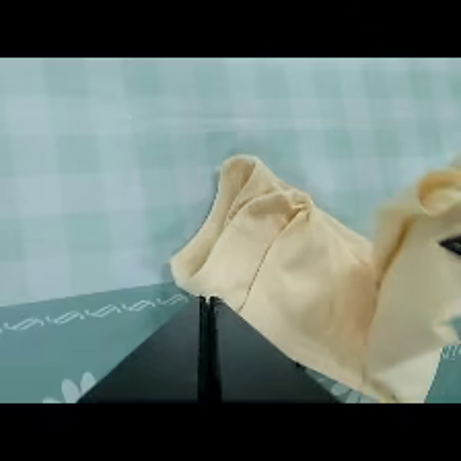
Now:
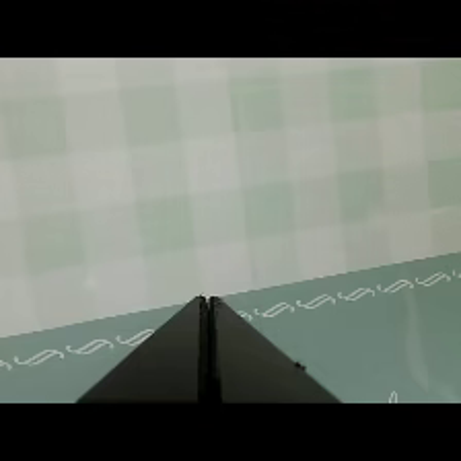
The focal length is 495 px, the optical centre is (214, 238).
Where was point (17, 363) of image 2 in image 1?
out of view
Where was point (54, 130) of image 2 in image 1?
out of view
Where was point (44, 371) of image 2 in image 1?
out of view
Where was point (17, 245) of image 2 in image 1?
out of view
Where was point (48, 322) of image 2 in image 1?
out of view
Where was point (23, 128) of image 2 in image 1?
out of view
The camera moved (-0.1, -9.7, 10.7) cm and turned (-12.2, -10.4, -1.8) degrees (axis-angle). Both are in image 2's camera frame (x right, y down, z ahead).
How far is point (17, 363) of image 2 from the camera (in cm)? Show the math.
Same point in image 1: out of view, so can't triangulate
Depth by eye: about 33.7 cm
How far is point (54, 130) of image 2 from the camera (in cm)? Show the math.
Same point in image 1: out of view, so can't triangulate
Depth by eye: about 33.1 cm
